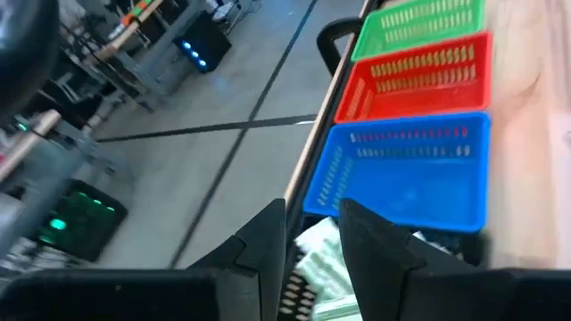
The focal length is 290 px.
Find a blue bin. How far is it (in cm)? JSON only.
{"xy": [405, 164], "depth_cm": 32.0}
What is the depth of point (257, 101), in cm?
240.4
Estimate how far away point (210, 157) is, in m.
2.28
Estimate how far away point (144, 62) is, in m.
3.07
